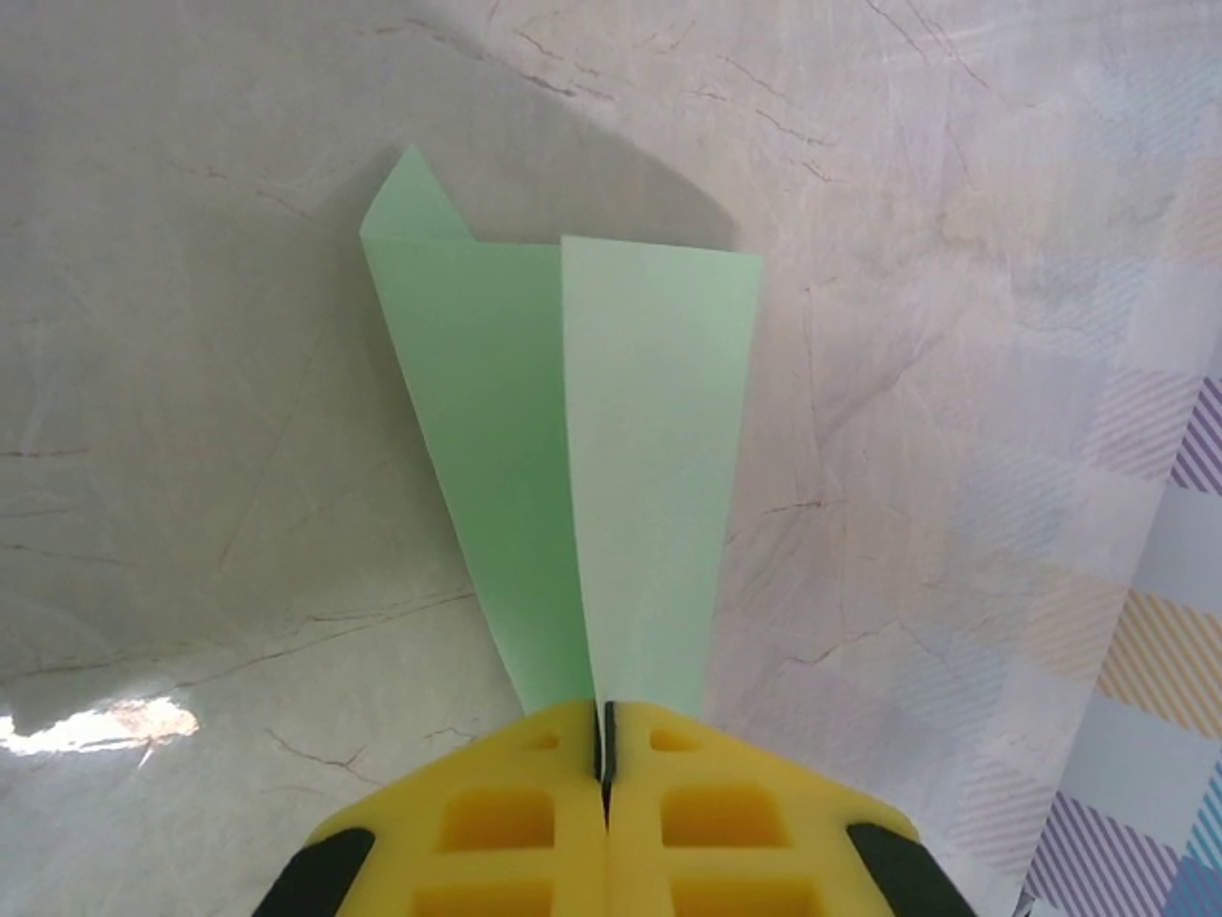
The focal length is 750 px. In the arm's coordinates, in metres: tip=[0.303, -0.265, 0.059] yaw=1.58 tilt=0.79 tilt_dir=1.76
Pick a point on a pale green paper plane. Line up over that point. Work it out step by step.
Pale green paper plane: at (573, 442)
Spot straight below the gripper: (426, 623)
Gap right in the image ≈ 0.026 m
Gap up in the image ≈ 0.026 m
Image right, in the arm's axes = (cos(yaw), sin(yaw)) = (cos(1.58), sin(1.58)) = (-0.009, 1.000)
Image up, in the arm's axes = (-sin(yaw), cos(yaw)) = (-1.000, -0.009)
Move = gap right · image right + gap up · image up = 0.026 · (-0.009, 1.000) + 0.026 · (-1.000, -0.009) = (-0.026, 0.026) m
New position = tip + move = (0.303, -0.265) + (-0.026, 0.026) = (0.277, -0.239) m
Distance to move = √((-0.026)² + 0.026²) = 0.037 m
Lined up before the move (within 0.02 m)? 0.037 ≥ 0.02, so no
